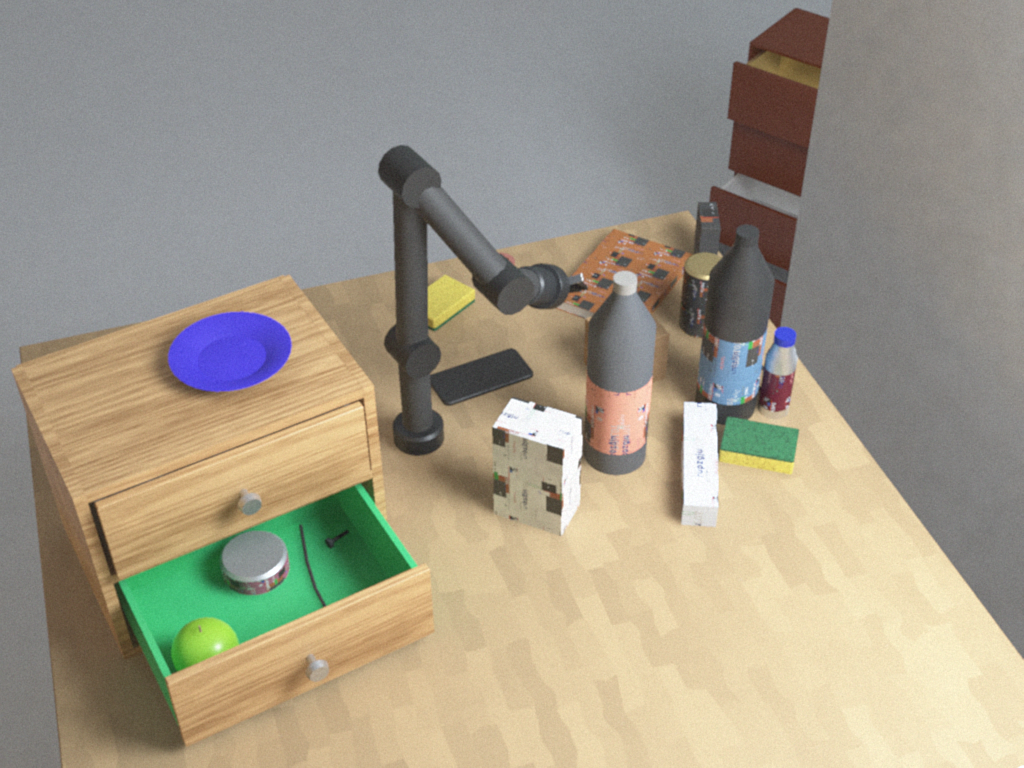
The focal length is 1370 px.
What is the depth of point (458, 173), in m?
4.133
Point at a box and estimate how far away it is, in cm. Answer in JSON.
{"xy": [699, 465], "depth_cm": 186.4}
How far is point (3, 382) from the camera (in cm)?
344.7
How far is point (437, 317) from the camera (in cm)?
213.0
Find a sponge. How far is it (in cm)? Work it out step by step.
Location: (759, 445)
Endpoints: (722, 438), (795, 451)
Apparent size = √((795 - 722)² + (451 - 438)²) = 74 px
Real size ≈ 10.3 cm
Distance from the camera = focal length × real size / apparent size = 1370 × 10.3 / 74 = 190.7 cm
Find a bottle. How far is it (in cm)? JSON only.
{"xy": [778, 375], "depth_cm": 193.3}
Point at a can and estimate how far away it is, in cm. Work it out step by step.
Location: (254, 563)
Endpoints: (222, 571), (287, 555)
Apparent size = √((287 - 222)² + (571 - 555)²) = 67 px
Real size ≈ 8.2 cm
Distance from the camera = focal length × real size / apparent size = 1370 × 8.2 / 67 = 167.7 cm
